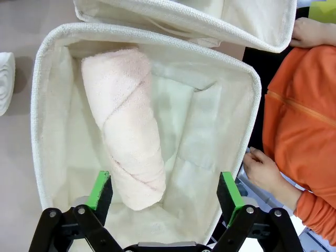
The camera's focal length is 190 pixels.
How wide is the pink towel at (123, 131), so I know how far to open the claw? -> 6.4 cm
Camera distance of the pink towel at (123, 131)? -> 19.5 cm
